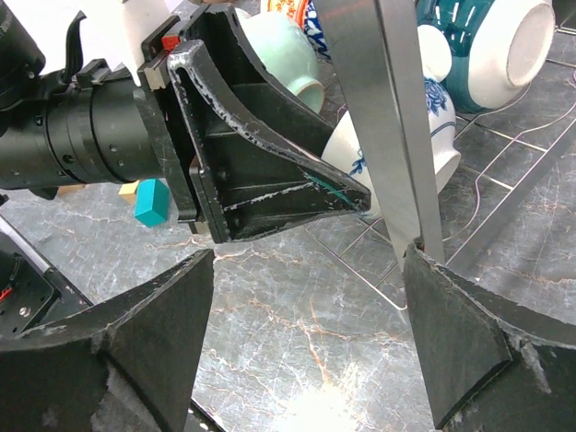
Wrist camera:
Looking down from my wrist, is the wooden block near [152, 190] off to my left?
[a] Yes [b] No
[a]
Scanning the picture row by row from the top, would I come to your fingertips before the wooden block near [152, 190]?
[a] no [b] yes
[a]
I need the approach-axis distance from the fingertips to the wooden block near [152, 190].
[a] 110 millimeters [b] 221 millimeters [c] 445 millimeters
[b]
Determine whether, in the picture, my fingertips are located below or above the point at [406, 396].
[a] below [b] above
[b]
